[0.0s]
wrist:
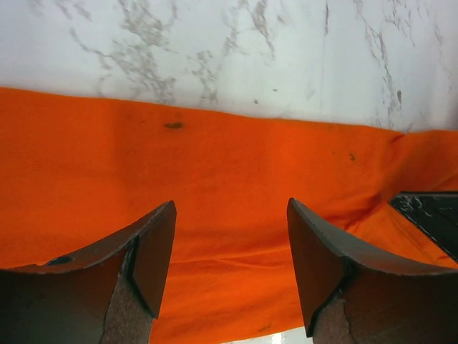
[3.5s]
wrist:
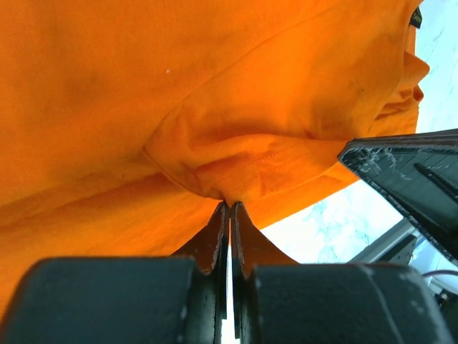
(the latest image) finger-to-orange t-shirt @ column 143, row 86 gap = 7 centimetres
